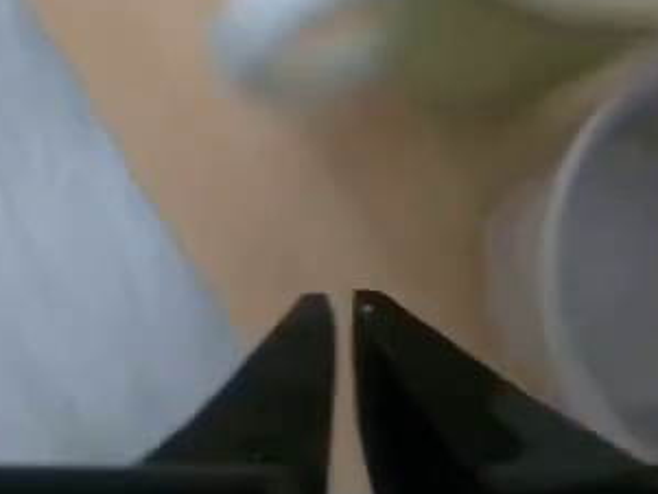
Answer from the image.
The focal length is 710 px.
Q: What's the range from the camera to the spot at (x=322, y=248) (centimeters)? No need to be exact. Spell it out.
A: Twenty-two centimetres
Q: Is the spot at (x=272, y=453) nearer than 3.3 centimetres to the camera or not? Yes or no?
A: No
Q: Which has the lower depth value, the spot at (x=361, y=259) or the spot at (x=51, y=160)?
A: The spot at (x=361, y=259)
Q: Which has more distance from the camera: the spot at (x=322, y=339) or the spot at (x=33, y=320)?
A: The spot at (x=33, y=320)
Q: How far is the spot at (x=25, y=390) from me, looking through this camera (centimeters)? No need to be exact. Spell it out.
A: Twenty-seven centimetres
